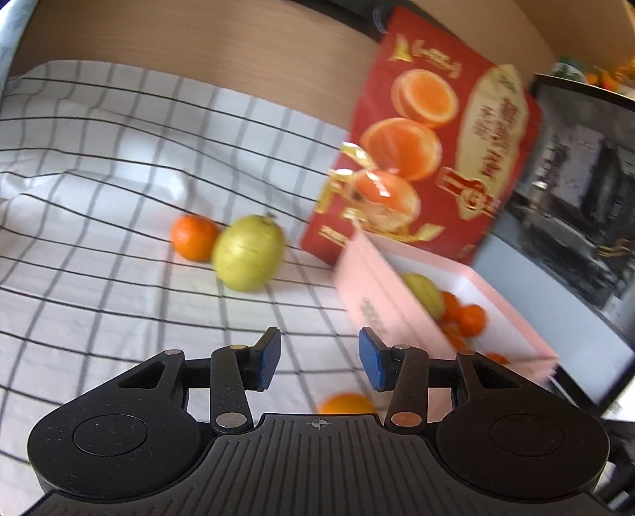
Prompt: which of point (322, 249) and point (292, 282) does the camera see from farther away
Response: point (322, 249)

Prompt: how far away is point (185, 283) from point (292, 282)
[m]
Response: 0.110

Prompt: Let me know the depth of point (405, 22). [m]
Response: 0.258

